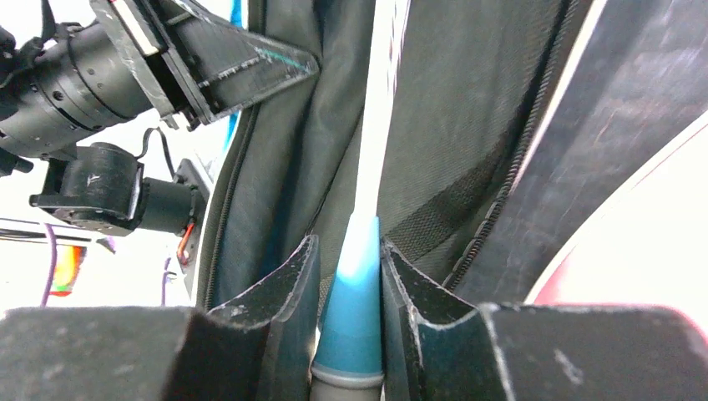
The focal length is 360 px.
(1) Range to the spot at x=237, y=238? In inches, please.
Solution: 9.5 in.
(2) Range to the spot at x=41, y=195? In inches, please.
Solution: 13.3 in.
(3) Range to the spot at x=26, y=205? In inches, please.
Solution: 13.4 in.
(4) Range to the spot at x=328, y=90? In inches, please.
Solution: 9.8 in.
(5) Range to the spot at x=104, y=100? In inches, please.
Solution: 9.0 in.
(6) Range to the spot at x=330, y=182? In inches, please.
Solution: 10.3 in.
